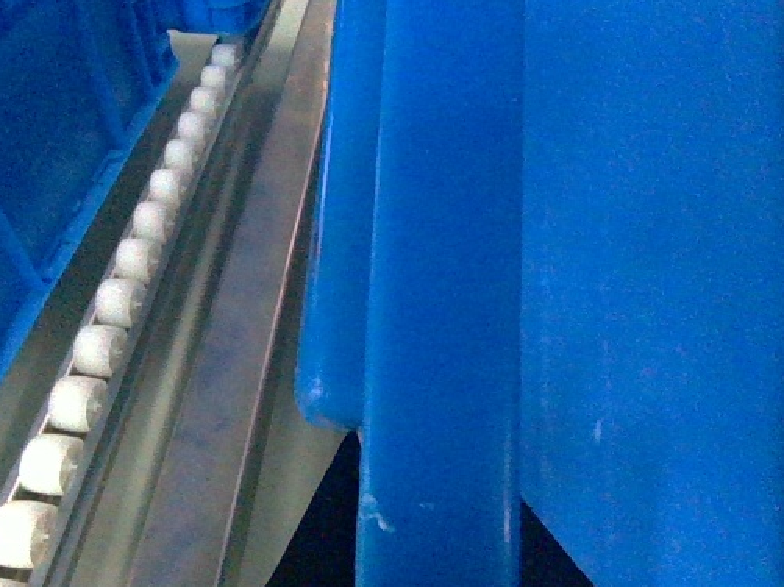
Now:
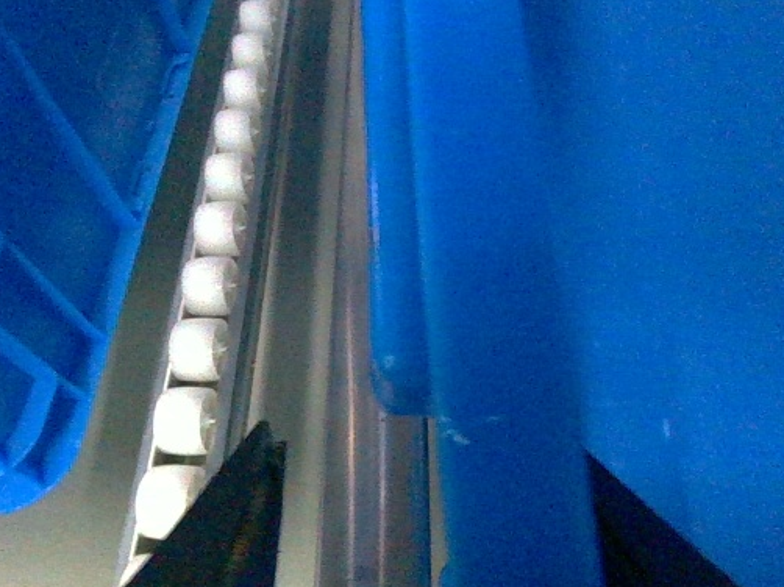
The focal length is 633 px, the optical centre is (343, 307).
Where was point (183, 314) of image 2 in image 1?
[70, 372]
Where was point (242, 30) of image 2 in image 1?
[178, 136]
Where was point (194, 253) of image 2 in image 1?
[92, 320]
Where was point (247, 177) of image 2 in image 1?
[153, 261]
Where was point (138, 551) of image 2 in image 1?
out of view
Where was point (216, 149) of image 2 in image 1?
[131, 234]
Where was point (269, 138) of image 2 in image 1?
[181, 229]
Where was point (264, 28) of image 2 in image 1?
[198, 138]
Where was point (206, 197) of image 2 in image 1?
[114, 274]
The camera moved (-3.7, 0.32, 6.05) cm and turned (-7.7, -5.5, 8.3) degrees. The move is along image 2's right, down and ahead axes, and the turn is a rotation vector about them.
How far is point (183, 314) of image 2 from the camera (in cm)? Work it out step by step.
Same point in image 1: (70, 372)
Lens distortion: small
Without the rotation = (70, 372) rotated by (7.7, 5.5, -8.3) degrees = (147, 319)
Shift in x = 147 - 183 = -36 px
Pixels from centre = 147 - 343 = -196 px
Depth = (focal length * move right - pixels from centre * move ahead) / shift = (633 * (-3.7) - (-196) * 6.05) / (-36) = (-2342.1 - (-1185.8)) / (-36) = -1156.3 / (-36) = 32.1 cm
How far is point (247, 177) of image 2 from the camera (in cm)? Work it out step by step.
Same point in image 1: (153, 261)
Lens distortion: small
Without the rotation = (153, 261) rotated by (7.7, 5.5, -8.3) degrees = (204, 200)
Shift in x = 204 - 247 = -43 px
Pixels from centre = 204 - 343 = -139 px
Depth = (focal length * move right - pixels from centre * move ahead) / shift = (633 * (-3.7) - (-139) * 6.05) / (-43) = (-2342.1 - (-840.95)) / (-43) = -1501.15 / (-43) = 34.9 cm
